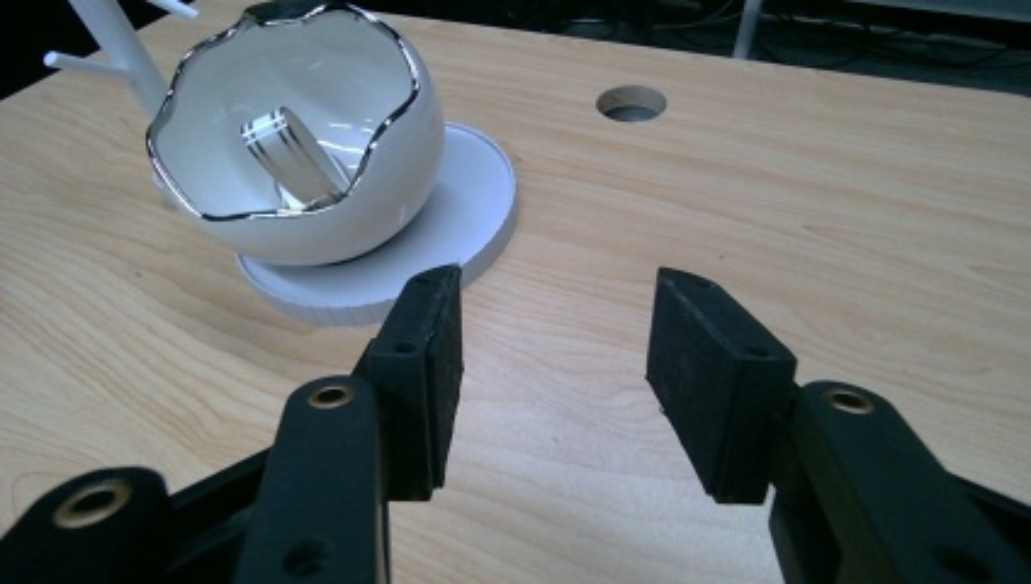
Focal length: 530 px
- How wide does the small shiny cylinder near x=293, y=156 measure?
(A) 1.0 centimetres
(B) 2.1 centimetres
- B
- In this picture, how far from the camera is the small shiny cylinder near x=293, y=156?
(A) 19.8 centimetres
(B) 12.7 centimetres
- A
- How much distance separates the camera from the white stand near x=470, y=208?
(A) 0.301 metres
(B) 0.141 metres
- A
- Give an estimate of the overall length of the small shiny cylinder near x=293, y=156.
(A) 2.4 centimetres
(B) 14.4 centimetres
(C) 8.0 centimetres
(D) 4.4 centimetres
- D
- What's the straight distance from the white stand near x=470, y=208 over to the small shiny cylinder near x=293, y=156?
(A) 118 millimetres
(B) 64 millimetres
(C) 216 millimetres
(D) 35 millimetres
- A
